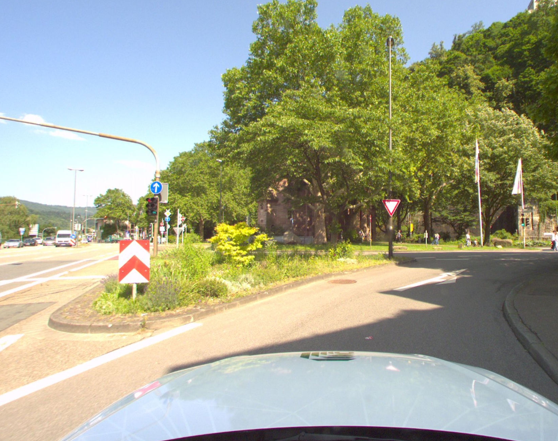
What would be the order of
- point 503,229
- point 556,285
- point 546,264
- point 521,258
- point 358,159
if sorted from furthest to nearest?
point 503,229 → point 521,258 → point 546,264 → point 358,159 → point 556,285

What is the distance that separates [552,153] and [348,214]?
1304 inches

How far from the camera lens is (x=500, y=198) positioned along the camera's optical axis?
129 feet

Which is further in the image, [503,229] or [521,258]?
[503,229]

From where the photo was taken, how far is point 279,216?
170ft

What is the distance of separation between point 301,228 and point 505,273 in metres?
41.8

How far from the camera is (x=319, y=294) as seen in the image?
7627mm

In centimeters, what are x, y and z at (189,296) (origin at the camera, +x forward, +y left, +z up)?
(668, 169, -147)

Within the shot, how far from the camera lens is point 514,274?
9.30m

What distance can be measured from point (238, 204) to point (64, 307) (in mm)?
69355

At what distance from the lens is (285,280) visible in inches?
341

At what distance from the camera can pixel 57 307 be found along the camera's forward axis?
7.38 meters

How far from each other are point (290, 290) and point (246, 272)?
7.76ft

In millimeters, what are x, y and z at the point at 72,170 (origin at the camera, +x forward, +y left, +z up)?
(46607, 26206, 6353)

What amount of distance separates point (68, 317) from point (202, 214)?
218 ft

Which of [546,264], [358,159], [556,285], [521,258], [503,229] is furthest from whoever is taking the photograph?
[503,229]

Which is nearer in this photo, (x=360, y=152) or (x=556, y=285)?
(x=556, y=285)

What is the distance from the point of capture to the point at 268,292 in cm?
760

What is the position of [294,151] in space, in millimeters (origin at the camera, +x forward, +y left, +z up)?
(10821, -580, 2216)

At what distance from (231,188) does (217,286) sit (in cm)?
7430

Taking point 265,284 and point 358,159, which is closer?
point 265,284

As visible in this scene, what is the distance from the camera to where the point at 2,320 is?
6.43 meters

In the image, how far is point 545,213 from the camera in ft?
206
